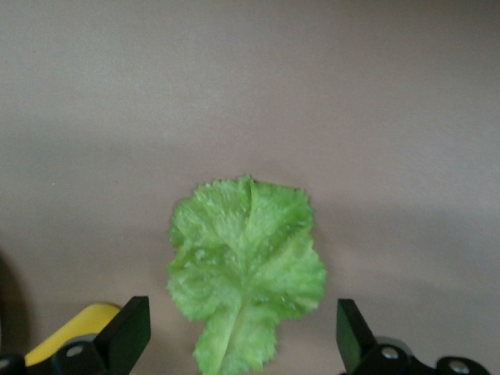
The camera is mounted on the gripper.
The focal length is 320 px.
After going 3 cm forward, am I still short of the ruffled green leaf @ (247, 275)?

yes

